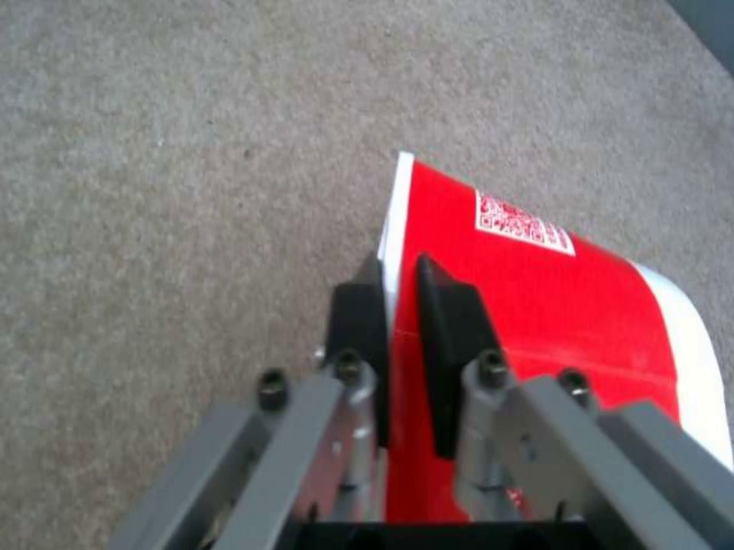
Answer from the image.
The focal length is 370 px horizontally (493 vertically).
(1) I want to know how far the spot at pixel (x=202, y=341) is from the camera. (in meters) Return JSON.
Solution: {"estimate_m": 0.158}
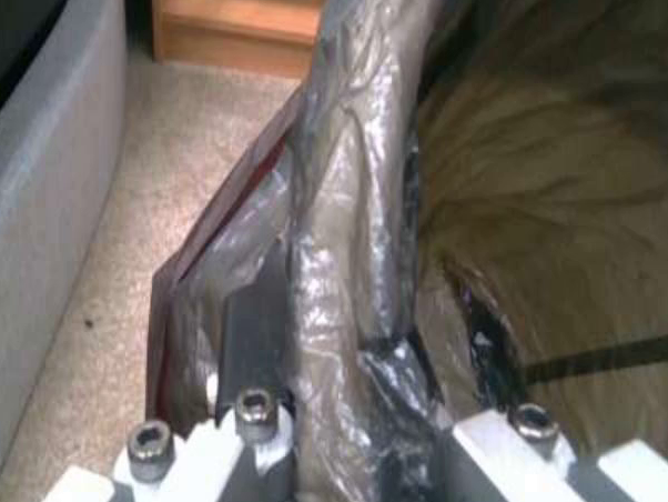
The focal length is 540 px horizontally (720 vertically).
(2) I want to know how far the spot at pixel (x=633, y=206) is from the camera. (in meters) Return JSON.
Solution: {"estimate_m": 0.236}
